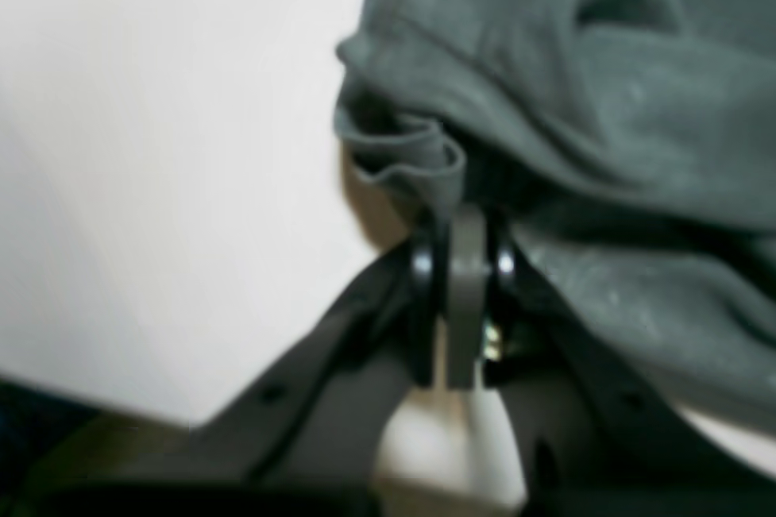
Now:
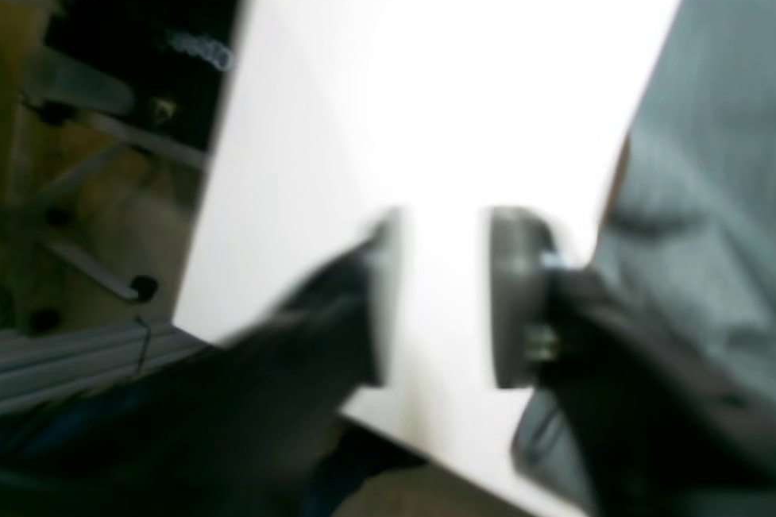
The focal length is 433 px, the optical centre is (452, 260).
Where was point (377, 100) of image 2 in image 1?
out of view
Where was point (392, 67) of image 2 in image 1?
out of view
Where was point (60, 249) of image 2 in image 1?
out of view
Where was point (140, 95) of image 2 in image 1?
out of view
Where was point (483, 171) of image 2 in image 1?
[173, 11]
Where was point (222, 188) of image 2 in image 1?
out of view
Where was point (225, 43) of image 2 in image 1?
out of view
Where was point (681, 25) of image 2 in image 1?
out of view
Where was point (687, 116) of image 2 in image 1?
out of view
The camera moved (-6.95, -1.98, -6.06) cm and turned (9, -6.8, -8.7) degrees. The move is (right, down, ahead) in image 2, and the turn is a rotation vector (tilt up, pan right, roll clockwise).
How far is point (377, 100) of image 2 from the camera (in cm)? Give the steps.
In image 1: out of view, so can't triangulate
Depth ≈ 21.7 cm
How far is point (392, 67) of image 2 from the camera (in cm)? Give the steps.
In image 1: out of view, so can't triangulate
Depth ≈ 21.4 cm
